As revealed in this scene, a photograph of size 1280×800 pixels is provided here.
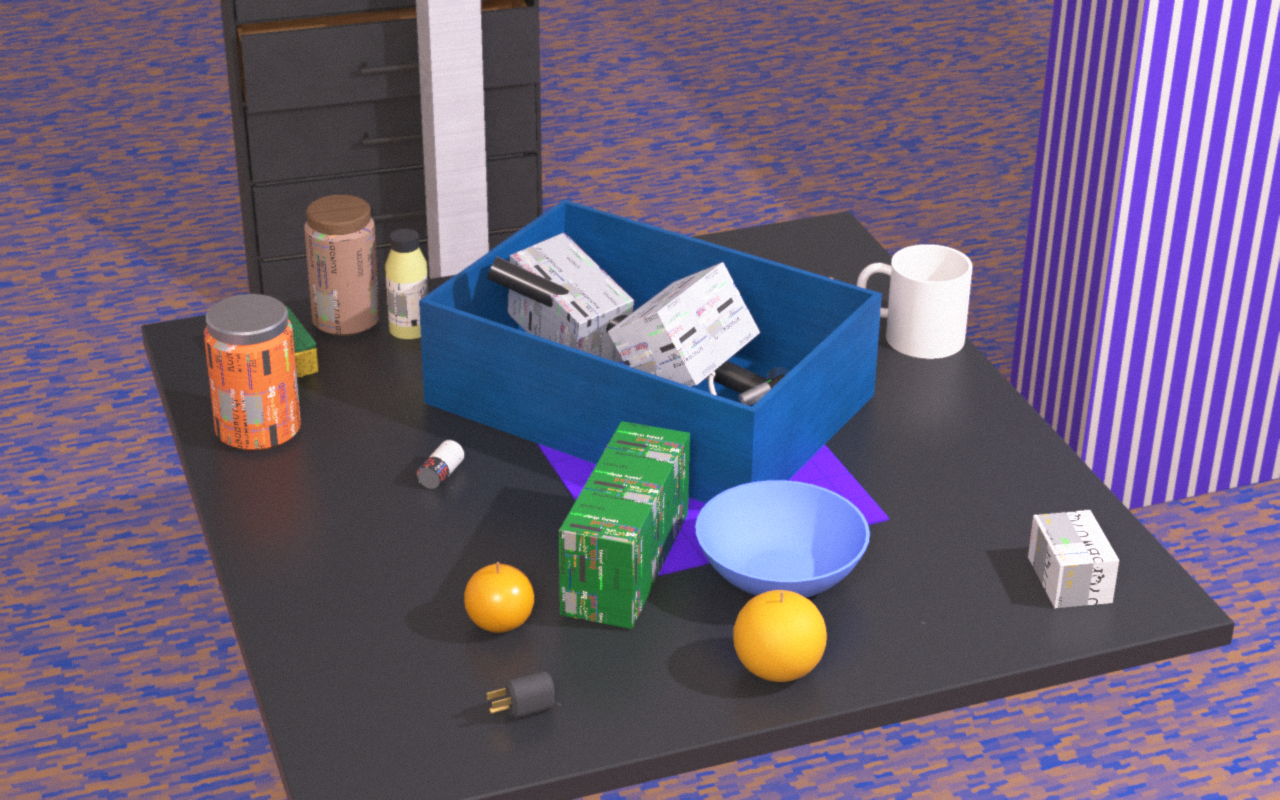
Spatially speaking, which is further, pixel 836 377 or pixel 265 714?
pixel 836 377

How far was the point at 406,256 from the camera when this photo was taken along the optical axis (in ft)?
7.547

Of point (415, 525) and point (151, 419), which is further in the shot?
point (151, 419)

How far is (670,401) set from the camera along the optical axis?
205.2 cm

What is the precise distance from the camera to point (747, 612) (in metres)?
1.848

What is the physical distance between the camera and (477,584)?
1898 millimetres

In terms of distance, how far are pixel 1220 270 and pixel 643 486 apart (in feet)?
5.190

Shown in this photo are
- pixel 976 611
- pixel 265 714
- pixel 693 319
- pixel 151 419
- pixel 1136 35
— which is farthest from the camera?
pixel 151 419

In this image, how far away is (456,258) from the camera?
3718 millimetres

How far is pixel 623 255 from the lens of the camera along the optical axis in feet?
7.680

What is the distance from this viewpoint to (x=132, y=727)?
9.823 ft

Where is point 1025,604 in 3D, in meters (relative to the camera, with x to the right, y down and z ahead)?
(0.345, 0.183, 1.963)

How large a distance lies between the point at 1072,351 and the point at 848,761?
76.9 centimetres

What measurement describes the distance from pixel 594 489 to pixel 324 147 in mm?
1916

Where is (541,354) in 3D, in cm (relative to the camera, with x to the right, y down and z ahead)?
(-9.5, -4.4, 211.4)

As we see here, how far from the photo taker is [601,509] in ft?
6.290

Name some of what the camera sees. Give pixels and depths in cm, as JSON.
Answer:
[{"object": "plug", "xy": [524, 695], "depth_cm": 180.8}, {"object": "box", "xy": [575, 309], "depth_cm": 216.6}]

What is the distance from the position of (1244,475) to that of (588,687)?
6.299 ft
